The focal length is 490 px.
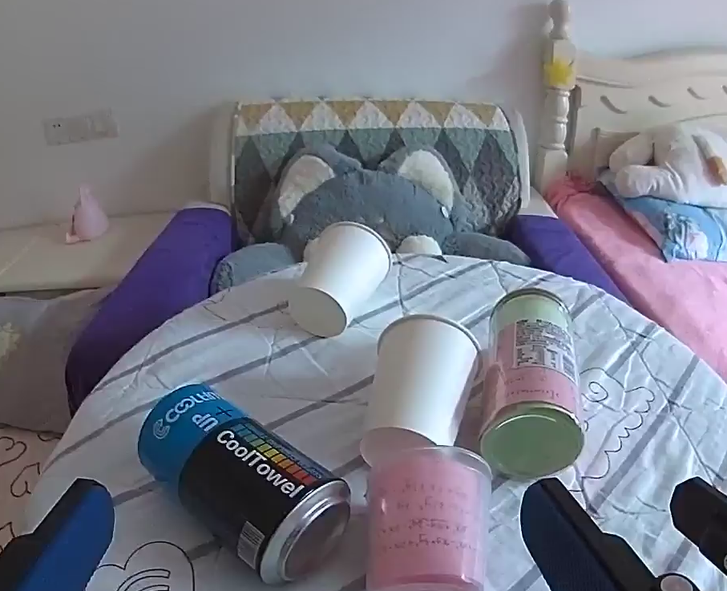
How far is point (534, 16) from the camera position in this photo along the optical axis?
1083 mm

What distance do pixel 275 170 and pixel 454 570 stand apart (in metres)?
1.01

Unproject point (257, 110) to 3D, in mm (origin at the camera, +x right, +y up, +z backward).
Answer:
(-247, 455, -1125)

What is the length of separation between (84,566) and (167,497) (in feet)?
0.67

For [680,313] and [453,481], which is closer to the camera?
[453,481]

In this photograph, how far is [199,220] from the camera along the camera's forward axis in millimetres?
1021

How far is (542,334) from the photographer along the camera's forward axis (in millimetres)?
314

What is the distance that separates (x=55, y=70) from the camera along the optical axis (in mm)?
1114

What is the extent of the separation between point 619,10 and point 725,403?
1190 mm

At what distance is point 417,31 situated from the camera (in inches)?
44.08

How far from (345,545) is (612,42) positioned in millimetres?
1387

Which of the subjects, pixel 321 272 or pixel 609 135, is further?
pixel 609 135

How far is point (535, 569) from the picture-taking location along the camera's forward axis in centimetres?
23.0

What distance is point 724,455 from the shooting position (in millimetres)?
288

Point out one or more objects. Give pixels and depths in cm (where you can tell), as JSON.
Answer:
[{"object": "white nightstand", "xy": [35, 261], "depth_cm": 112.3}, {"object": "grey plush", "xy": [364, 205], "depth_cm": 98.3}, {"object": "clear pink-filled plastic cup", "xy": [426, 529]}]

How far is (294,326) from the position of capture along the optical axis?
43.0 cm

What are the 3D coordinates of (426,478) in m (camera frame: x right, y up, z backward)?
(0.031, -0.085, -0.221)

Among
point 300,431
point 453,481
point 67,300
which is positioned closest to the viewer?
point 453,481
